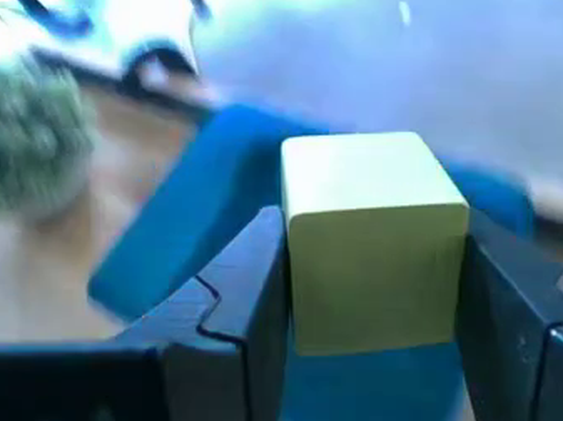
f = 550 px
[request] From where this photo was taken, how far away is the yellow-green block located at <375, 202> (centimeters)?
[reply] Somewhere near 8.8 centimeters.
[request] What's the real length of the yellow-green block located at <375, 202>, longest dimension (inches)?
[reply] I'd put the yellow-green block located at <375, 202> at 1.7 inches.
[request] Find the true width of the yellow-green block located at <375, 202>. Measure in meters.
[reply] The yellow-green block located at <375, 202>: about 0.029 meters.
